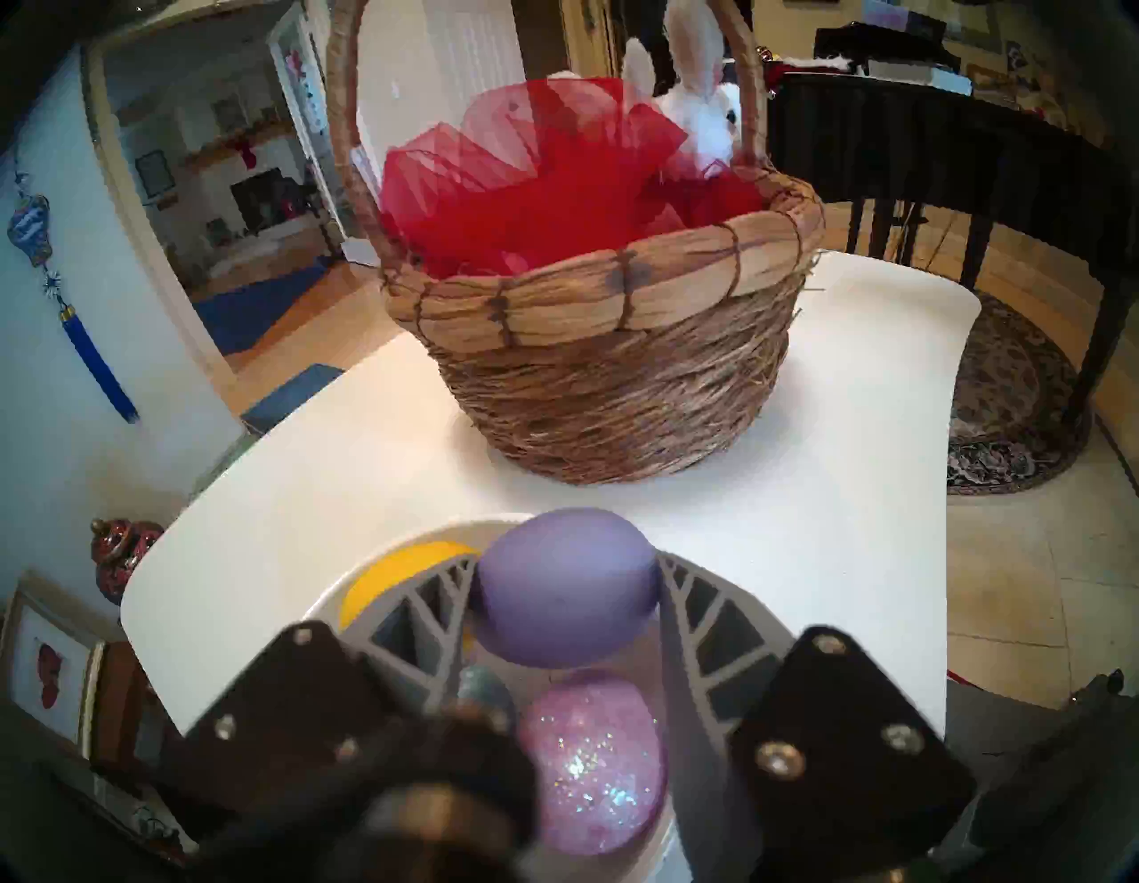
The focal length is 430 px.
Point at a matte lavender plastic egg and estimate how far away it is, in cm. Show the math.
Pixel: (566, 587)
Edges: (549, 511), (580, 666)
Apparent size = √((580 − 549)² + (666 − 511)²) = 158 px
Real size ≈ 4.1 cm
Depth = focal length × real size / apparent size = 430 × 4.1 / 158 = 11.2 cm
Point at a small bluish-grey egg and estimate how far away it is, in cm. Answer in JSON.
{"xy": [484, 690], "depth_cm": 12.4}
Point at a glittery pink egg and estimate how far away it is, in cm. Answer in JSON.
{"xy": [593, 766], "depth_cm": 9.5}
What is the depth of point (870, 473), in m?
0.21
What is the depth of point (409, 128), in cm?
251.0
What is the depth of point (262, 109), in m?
3.48
